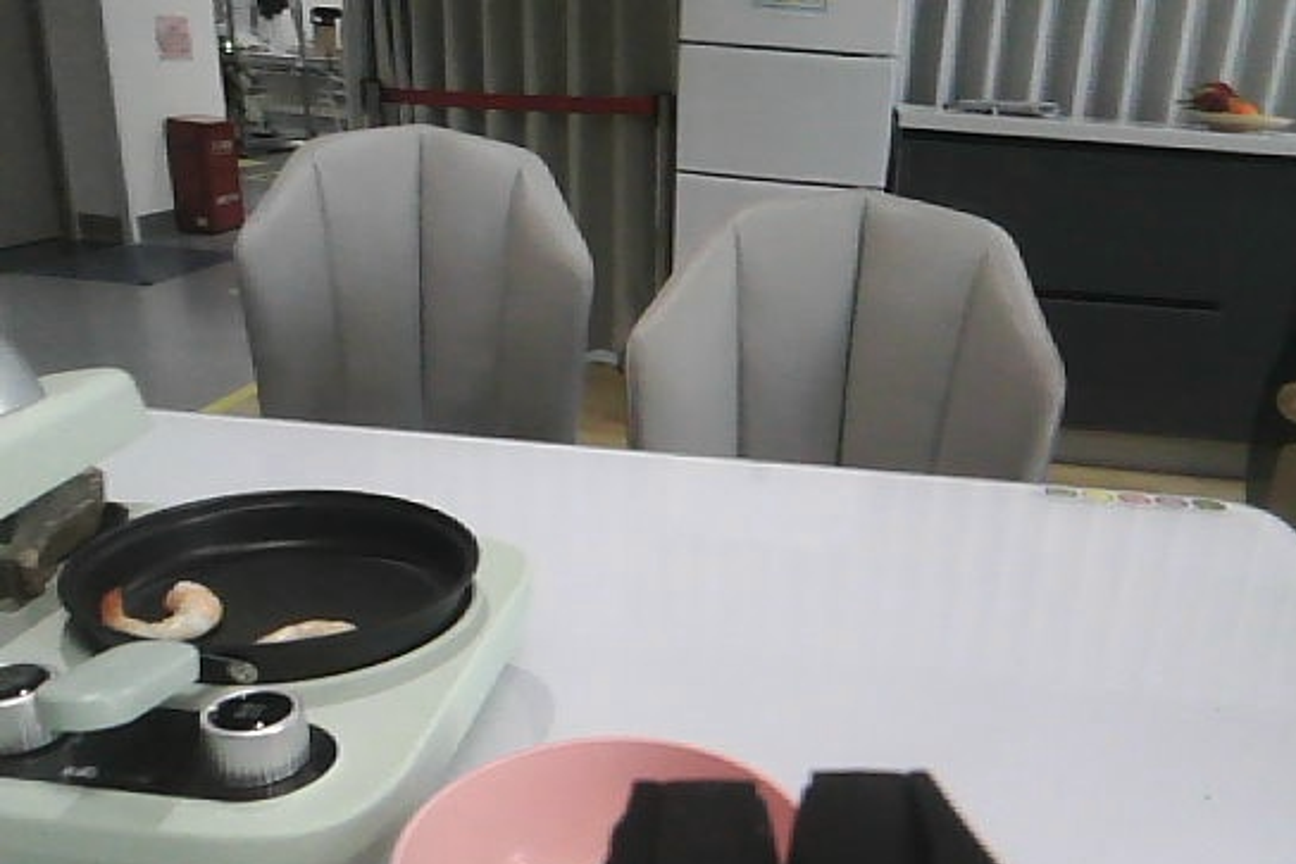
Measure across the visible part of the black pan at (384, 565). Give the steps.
True size ≈ 15.9 cm
Edges: (60, 586), (470, 586)
Apparent size = 470 - 60 = 410 px
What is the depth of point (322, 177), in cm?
168.8
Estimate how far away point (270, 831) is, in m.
0.366
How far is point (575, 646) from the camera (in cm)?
61.6
